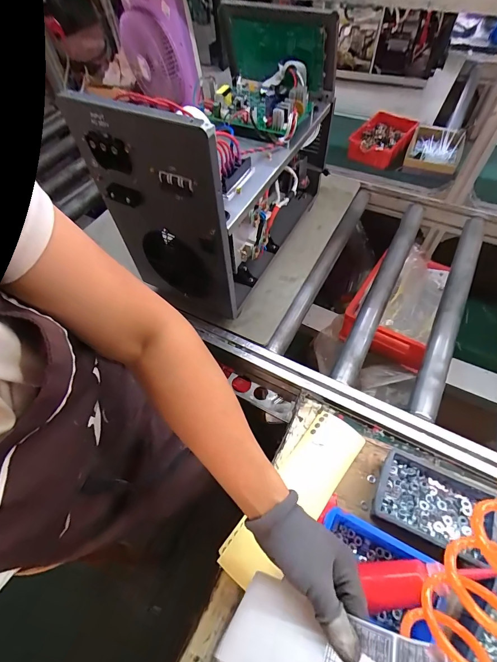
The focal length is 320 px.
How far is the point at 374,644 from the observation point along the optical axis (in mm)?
251

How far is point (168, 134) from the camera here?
0.375 metres

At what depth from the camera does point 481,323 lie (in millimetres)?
1424

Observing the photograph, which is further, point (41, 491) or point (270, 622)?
point (270, 622)

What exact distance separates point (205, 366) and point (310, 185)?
71.6 cm

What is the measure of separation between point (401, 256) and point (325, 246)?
0.178 m

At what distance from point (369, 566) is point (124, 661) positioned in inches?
43.05

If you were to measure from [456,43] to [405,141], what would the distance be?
885 mm

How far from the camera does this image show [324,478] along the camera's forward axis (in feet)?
1.572

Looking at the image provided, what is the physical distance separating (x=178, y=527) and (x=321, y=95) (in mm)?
1368

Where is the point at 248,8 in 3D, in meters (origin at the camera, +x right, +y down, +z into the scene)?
(-0.001, -0.582, 0.588)

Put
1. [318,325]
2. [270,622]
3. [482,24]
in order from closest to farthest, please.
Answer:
[270,622]
[318,325]
[482,24]

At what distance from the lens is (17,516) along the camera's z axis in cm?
21.7

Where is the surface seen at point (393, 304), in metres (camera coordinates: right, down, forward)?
(0.420, -0.075, 0.928)

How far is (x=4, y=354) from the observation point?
20.6 cm

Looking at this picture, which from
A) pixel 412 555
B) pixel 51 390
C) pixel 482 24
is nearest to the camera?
pixel 51 390

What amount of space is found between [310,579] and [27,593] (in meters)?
1.307

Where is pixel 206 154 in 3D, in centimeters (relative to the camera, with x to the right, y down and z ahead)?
(-4.8, -20.3, 37.2)

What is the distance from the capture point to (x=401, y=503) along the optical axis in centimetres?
43.4

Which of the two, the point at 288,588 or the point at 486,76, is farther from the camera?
the point at 486,76

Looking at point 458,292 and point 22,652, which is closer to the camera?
point 458,292

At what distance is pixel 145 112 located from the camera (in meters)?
0.367

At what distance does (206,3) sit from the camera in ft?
4.442
